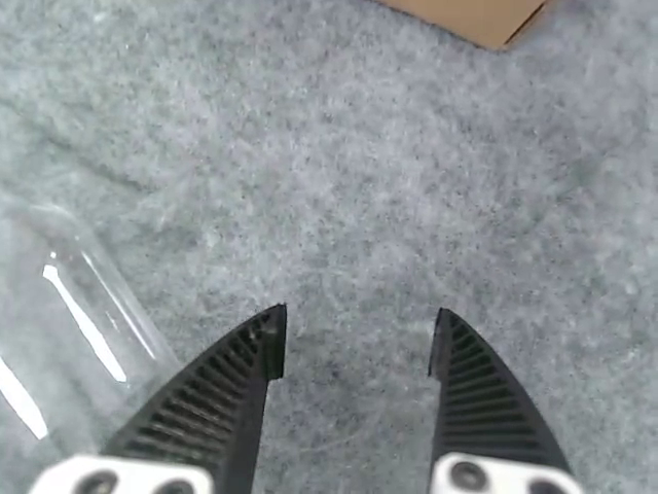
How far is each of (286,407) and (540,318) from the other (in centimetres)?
8.2

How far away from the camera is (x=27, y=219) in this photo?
130mm

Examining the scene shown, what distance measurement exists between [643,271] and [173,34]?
165 millimetres

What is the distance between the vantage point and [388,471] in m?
0.136

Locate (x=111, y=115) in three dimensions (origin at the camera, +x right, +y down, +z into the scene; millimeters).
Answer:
(-66, -38, 135)

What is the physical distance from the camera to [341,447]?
13.5 centimetres

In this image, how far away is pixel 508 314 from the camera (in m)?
0.144

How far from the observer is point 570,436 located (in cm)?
14.3

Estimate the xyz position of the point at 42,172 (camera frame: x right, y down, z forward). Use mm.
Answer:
(-84, -21, 132)

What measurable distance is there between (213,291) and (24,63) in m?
0.086

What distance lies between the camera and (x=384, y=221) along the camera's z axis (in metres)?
0.142

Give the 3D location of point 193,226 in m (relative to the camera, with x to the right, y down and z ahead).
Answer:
(-0.042, -0.006, 0.135)

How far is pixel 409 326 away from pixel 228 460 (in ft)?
0.239

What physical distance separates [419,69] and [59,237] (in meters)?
0.119

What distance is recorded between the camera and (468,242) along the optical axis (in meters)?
0.144

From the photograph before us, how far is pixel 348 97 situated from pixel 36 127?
3.57 inches

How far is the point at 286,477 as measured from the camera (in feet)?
0.434

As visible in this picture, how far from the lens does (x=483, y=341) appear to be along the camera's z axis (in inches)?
4.42
